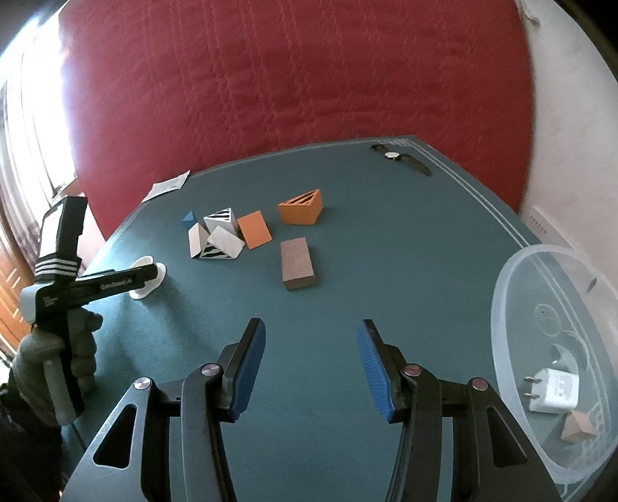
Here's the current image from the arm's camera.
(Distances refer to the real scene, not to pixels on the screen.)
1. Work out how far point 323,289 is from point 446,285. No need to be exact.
My estimate is 112 mm.
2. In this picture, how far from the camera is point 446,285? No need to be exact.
About 189 mm from the camera.
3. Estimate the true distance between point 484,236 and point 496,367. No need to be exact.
They're about 182 mm apart.
